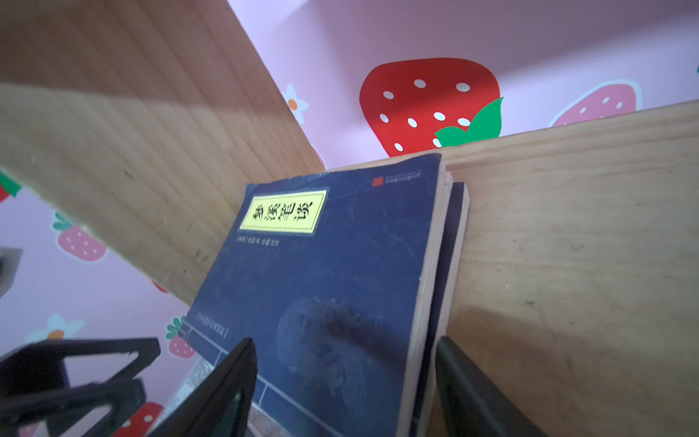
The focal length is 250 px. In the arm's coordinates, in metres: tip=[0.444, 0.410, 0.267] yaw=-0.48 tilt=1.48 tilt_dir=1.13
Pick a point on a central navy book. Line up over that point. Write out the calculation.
Central navy book: pixel (319, 283)
Going straight down, the gripper lands at: (354, 367)
Gap right in the image: about -0.015 m
Gap up in the image: about 0.041 m
Image right, in the arm's axes = (cos(yaw), sin(yaw)) = (cos(-0.48), sin(-0.48)) = (0.887, -0.462)
Image up, in the arm's axes = (-sin(yaw), cos(yaw)) = (0.462, 0.887)
Move = gap right * image right + gap up * image up = -0.015 * (0.887, -0.462) + 0.041 * (0.462, 0.887) = (0.006, 0.043) m
Target = tip + move = (0.444, 0.410) + (0.006, 0.043) = (0.450, 0.453) m
Distance to move = sqrt(0.006^2 + 0.043^2) = 0.043 m
Already lined up (within 0.02 m)? 0.043 >= 0.02, so no
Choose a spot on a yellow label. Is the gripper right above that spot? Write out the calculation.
Yellow label: pixel (277, 213)
Going straight down, the gripper lands at: (354, 367)
Gap right in the image: about -0.046 m
Gap up in the image: about 0.105 m
Image right, in the arm's axes = (cos(yaw), sin(yaw)) = (cos(-0.48), sin(-0.48)) = (0.887, -0.462)
Image up, in the arm's axes = (-sin(yaw), cos(yaw)) = (0.462, 0.887)
Move = gap right * image right + gap up * image up = -0.046 * (0.887, -0.462) + 0.105 * (0.462, 0.887) = (0.008, 0.114) m
Target = tip + move = (0.444, 0.410) + (0.008, 0.114) = (0.452, 0.524) m
Distance to move = sqrt(0.008^2 + 0.114^2) = 0.114 m
Lined up (within 0.02 m)? 0.114 >= 0.02, so no
